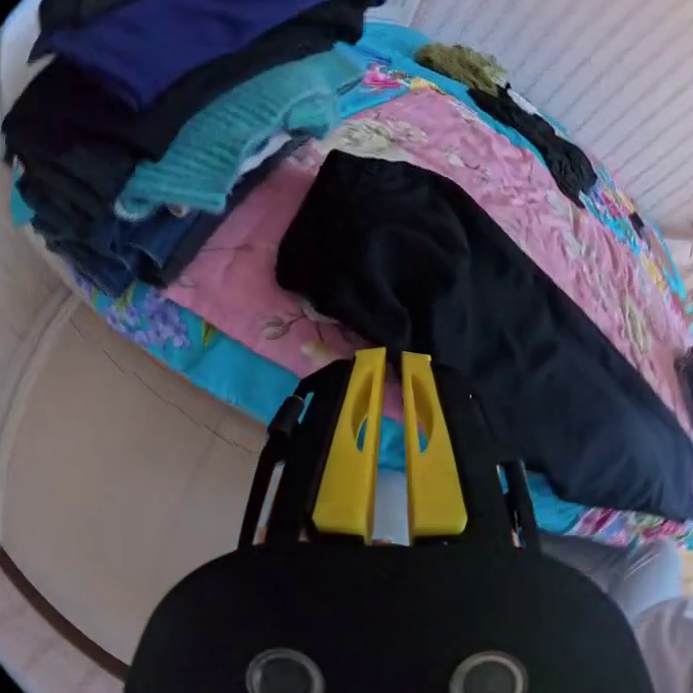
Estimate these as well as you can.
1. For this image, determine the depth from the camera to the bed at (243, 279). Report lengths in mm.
280 millimetres
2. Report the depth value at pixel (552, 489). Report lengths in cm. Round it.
30 centimetres
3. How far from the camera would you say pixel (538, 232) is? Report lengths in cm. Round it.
46 centimetres
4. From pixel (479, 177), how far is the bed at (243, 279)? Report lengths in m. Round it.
0.49 metres
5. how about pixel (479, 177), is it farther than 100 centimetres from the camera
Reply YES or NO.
NO
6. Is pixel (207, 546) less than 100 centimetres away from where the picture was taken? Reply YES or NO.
YES
